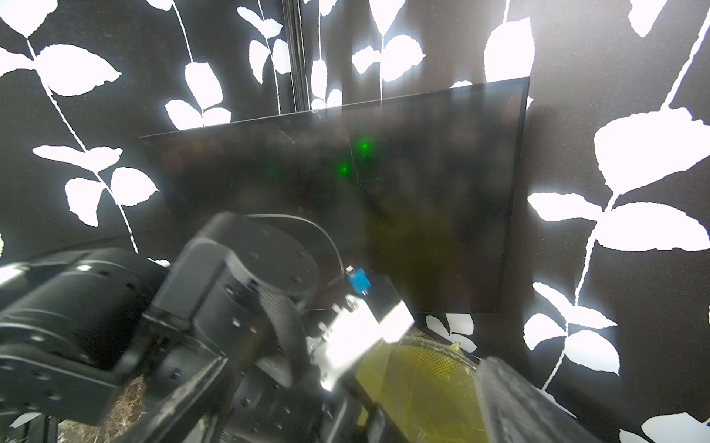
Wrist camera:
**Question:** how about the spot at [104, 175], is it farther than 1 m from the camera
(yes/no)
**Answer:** No.

